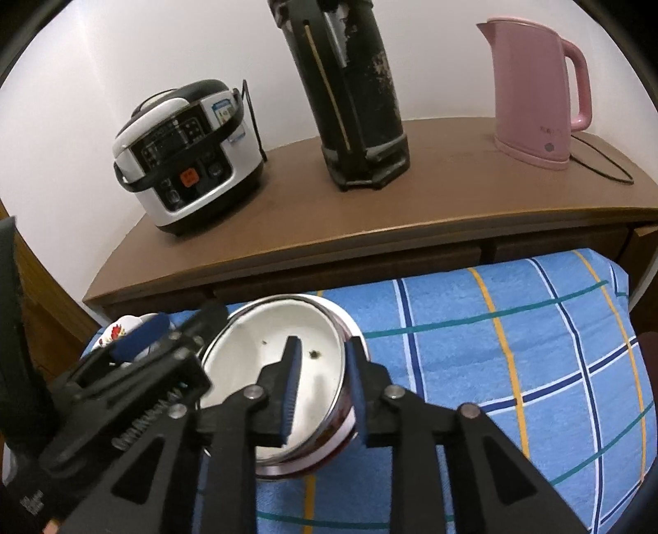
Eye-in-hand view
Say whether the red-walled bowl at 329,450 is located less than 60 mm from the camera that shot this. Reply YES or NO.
NO

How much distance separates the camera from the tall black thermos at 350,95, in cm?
19.3

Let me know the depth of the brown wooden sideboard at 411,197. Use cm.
24.2

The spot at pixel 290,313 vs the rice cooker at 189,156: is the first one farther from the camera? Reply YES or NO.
NO

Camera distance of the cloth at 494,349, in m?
0.158

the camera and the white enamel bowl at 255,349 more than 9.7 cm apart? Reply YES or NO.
YES

